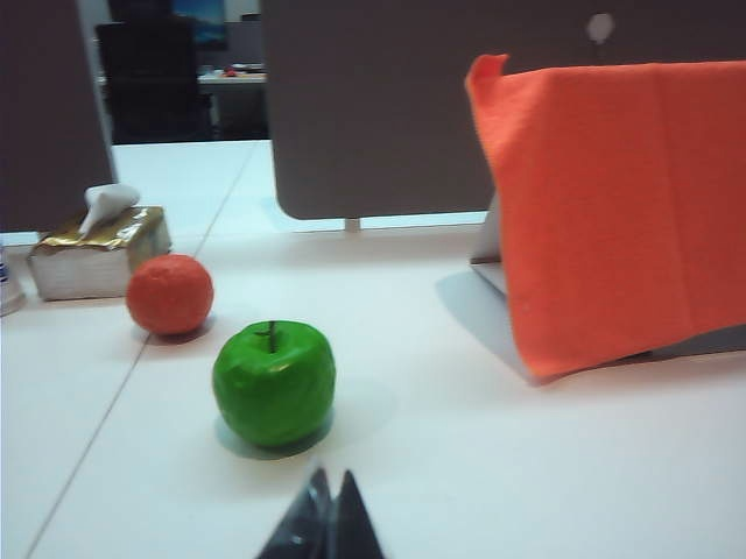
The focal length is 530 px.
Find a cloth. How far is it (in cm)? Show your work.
Pixel: (618, 209)
Opposite edges: (606, 66), (606, 361)
Apparent size = 361 - 66 = 295 px
True size ~ 22.9 cm
Depth = focal length * true size / apparent size = 530 * 22.9 / 295 = 41.1 cm
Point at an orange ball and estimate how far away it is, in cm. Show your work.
Pixel: (169, 295)
Opposite edges: (164, 253), (175, 335)
Apparent size = sqrt((175 - 164)**2 + (335 - 253)**2) = 83 px
True size ~ 7.2 cm
Depth = focal length * true size / apparent size = 530 * 7.2 / 83 = 46.0 cm
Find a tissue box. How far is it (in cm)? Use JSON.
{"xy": [99, 250], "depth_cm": 53.6}
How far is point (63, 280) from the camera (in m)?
0.545
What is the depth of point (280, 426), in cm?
32.8
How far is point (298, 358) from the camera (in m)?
0.329
